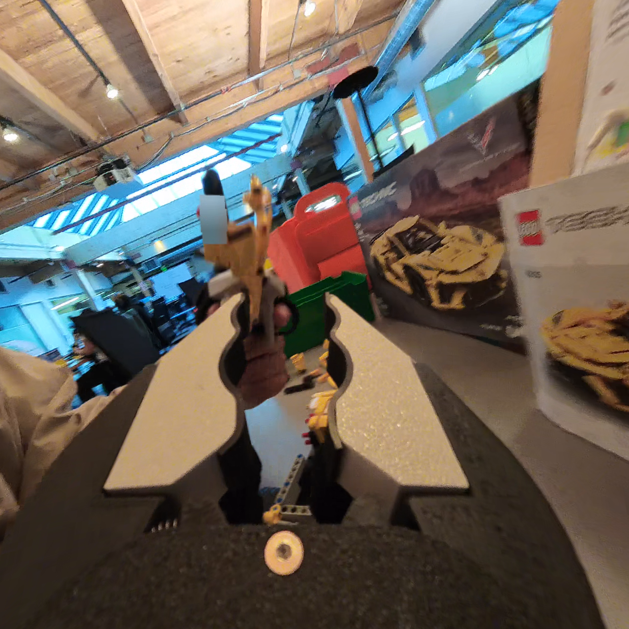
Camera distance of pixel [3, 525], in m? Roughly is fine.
Estimated at 0.32 m.

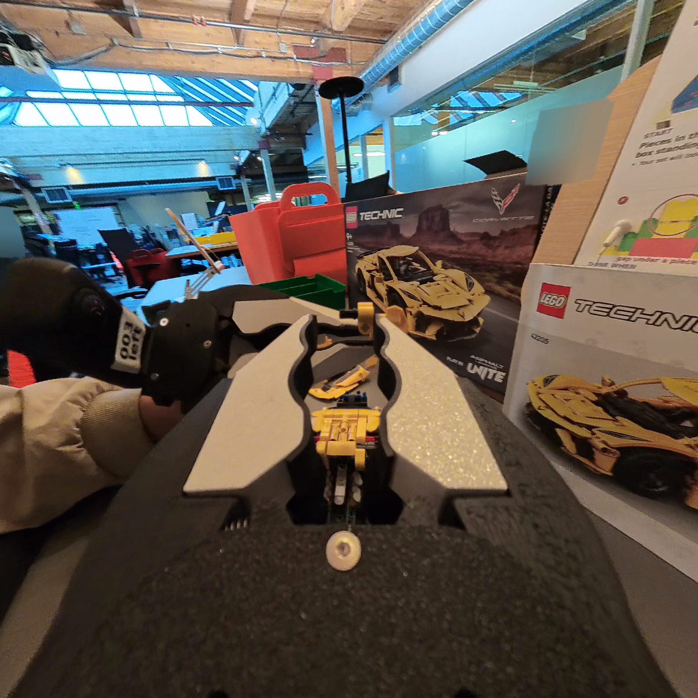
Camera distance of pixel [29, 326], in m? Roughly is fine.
Estimated at 0.12 m.

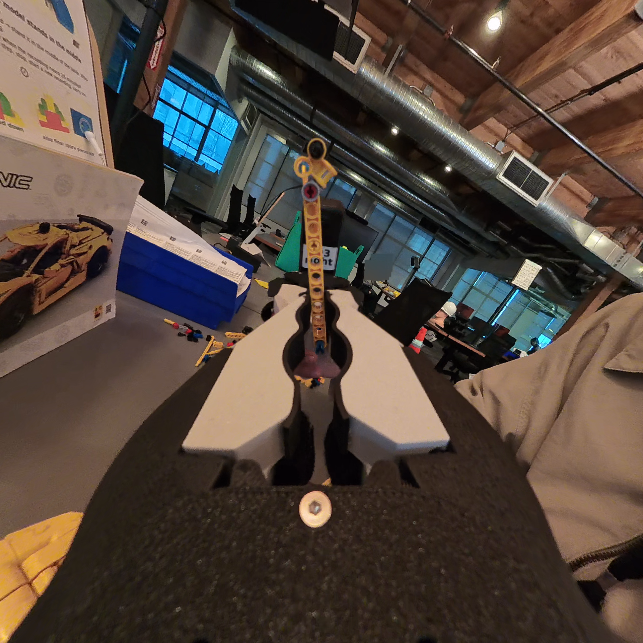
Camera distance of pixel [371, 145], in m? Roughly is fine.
Estimated at 4.81 m.

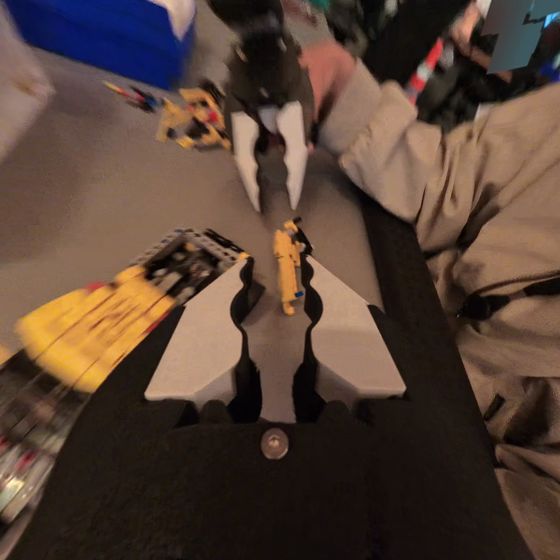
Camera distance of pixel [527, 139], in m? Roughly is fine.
Estimated at 0.27 m.

